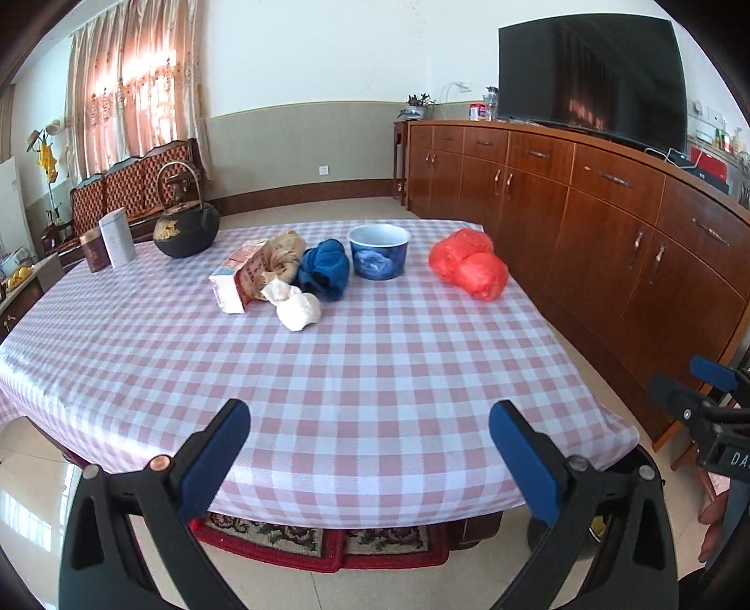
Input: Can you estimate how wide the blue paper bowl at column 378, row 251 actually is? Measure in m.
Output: 0.069 metres.
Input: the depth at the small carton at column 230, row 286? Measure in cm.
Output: 29.4 centimetres.
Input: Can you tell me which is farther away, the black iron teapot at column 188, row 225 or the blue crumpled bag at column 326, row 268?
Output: The black iron teapot.
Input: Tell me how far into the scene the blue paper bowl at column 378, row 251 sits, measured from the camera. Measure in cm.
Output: 33.8 centimetres.
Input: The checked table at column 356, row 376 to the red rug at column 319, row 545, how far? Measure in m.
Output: 0.368 metres.
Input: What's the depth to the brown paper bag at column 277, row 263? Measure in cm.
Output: 36.9 centimetres.
